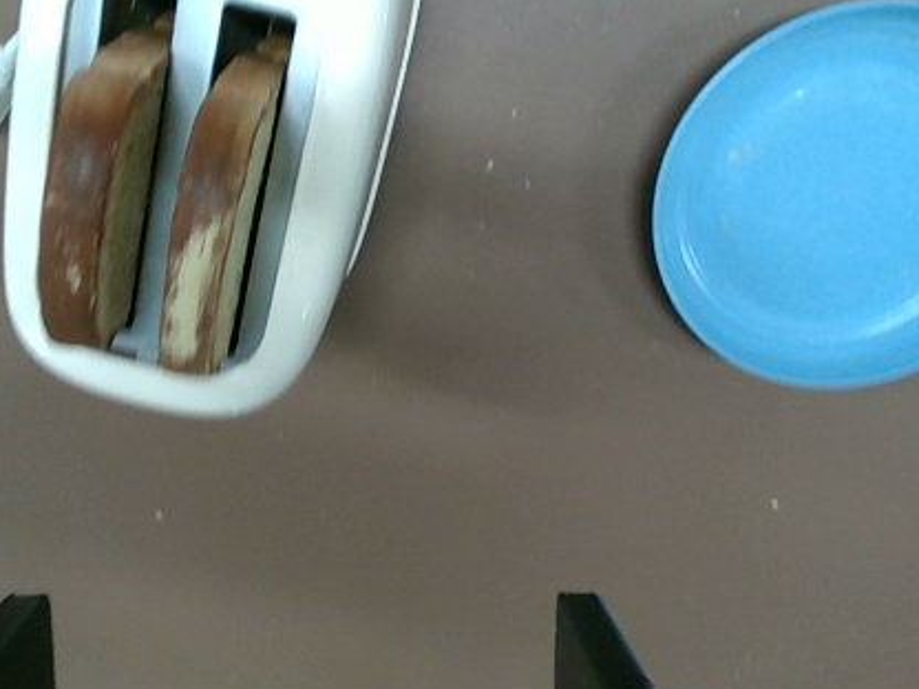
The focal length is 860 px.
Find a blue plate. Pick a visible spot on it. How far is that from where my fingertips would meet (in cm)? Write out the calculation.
Where the fingertips would meet: pixel (307, 610), depth: about 16.4 cm
Blue plate: pixel (856, 206), depth: about 44.1 cm
Ahead = object depth - fingertip depth = 44.1 - 16.4 = 27.7 cm
Right of the fingertips: about 26.7 cm
Down from the fingertips: about -10.4 cm
Total distance = sqrt(ahead^2 + right^2 + down^2) = sqrt(27.7^2 + 26.7^2 + (-10.4)^2) = 39.9 cm
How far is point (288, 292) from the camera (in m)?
0.319
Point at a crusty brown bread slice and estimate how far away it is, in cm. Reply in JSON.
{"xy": [111, 107], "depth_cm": 25.9}
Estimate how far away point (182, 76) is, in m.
0.300
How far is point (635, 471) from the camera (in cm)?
51.0
